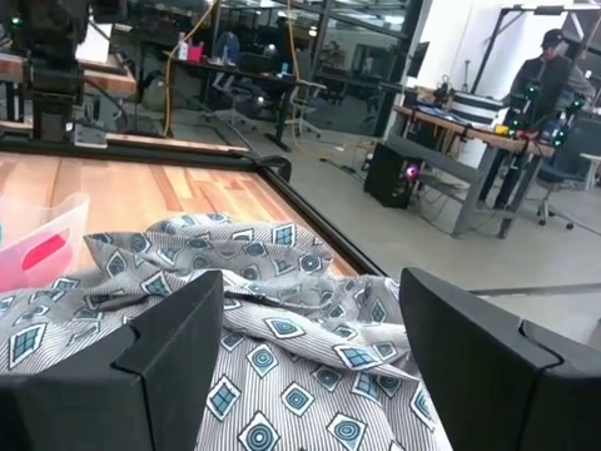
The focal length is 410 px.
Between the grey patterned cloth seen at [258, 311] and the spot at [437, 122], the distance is 3.29 meters.
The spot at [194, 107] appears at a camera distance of 4.59 meters.
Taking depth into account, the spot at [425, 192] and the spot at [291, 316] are 3.60 meters apart.
